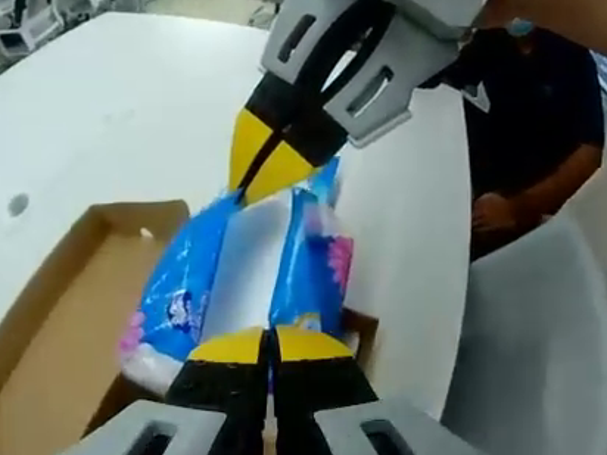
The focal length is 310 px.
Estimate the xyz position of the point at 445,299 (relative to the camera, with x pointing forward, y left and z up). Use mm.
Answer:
(338, -170, -89)

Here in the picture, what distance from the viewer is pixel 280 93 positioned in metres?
0.134

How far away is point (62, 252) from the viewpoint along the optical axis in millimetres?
252

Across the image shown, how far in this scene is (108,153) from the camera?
38.6cm

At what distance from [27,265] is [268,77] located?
37.1cm

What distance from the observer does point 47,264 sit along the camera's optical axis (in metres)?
0.237

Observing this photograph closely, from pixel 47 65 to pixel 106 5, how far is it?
8.716ft

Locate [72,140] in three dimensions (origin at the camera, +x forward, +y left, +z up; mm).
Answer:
(390, 374, 132)

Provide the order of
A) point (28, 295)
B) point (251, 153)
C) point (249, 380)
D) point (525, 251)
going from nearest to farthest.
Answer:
point (249, 380) < point (251, 153) < point (28, 295) < point (525, 251)

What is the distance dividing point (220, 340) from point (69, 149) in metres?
0.470

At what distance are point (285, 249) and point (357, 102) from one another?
0.078m

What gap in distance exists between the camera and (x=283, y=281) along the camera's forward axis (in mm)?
143

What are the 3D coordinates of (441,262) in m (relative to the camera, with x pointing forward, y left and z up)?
(0.366, -0.174, -0.048)

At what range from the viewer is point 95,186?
35.1cm

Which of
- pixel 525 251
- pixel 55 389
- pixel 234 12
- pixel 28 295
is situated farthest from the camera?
pixel 234 12

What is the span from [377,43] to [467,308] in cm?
35.7

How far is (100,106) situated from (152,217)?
0.366 m

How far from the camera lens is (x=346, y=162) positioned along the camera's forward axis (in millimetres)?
439

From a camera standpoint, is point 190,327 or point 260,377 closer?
point 260,377

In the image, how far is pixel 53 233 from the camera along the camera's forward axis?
301mm

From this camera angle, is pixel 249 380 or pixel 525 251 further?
pixel 525 251

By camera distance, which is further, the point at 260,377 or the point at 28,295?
the point at 28,295

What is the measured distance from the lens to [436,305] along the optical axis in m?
0.333
